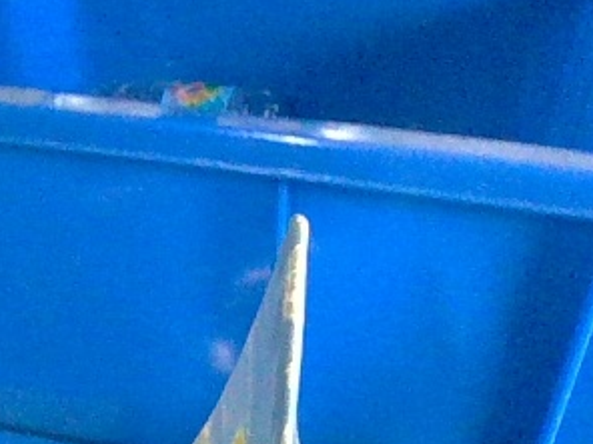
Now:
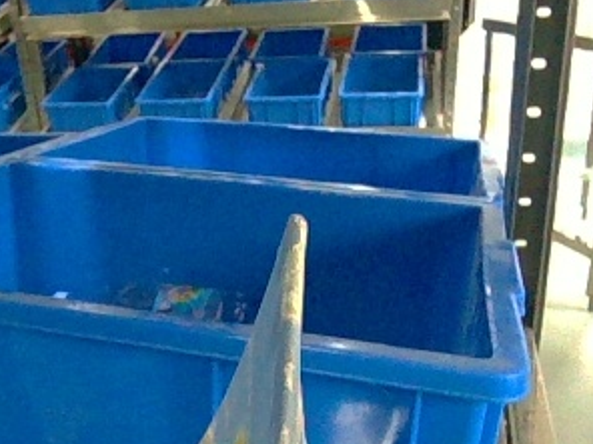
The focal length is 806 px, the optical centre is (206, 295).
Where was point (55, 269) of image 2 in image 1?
[29, 69]
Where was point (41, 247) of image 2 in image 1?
[9, 41]
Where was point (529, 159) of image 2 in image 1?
out of view
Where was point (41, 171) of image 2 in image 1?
out of view
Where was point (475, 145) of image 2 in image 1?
out of view
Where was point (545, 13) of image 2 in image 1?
out of view
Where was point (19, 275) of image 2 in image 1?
out of view
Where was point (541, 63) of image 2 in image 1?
out of view
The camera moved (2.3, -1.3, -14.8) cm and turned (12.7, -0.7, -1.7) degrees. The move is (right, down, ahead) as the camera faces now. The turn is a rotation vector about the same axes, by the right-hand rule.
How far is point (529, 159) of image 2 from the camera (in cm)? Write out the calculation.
Same point in image 1: out of view, so can't triangulate
Depth ≈ 80.5 cm
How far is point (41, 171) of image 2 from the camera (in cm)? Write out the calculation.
Same point in image 1: out of view, so can't triangulate
Depth ≈ 78.7 cm
